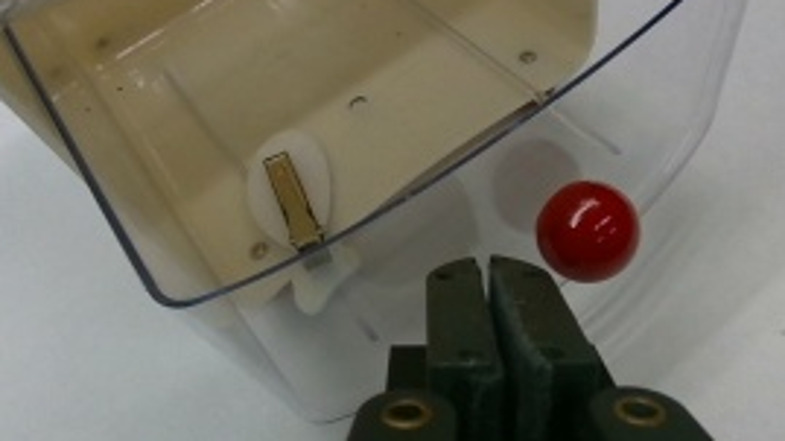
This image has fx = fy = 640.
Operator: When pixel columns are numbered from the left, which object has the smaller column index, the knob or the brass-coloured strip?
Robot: the brass-coloured strip
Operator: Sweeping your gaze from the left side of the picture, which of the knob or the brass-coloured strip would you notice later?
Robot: the knob
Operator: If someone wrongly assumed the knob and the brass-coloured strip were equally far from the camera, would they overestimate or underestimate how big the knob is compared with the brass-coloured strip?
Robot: overestimate
